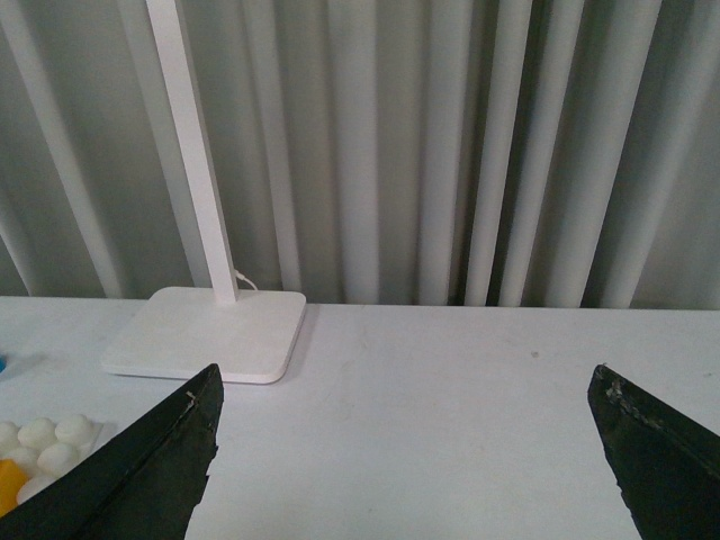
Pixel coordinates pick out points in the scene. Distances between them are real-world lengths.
The spot at pixel (115, 425) and the spot at pixel (667, 360): distance? Answer: Just about 58.5 centimeters.
I'd like the distance from the camera to the spot at pixel (375, 178). Answer: Looks like 54.7 centimeters.
From where this photo was taken, how far away is the spot at pixel (115, 425)? Answer: It's 42.3 centimeters away.
More than 100 centimeters between the camera and the spot at pixel (579, 141)? (Y/N) Answer: N
Estimate the camera's range to the spot at pixel (667, 360). Answer: The spot at pixel (667, 360) sits about 49.8 centimeters away.
Give the depth of the spot at pixel (333, 404) relative to the camera. Answer: Maybe 44.4 centimeters.
Distance of the spot at pixel (255, 290) from camera < 35 centimeters? (Y/N) Answer: N
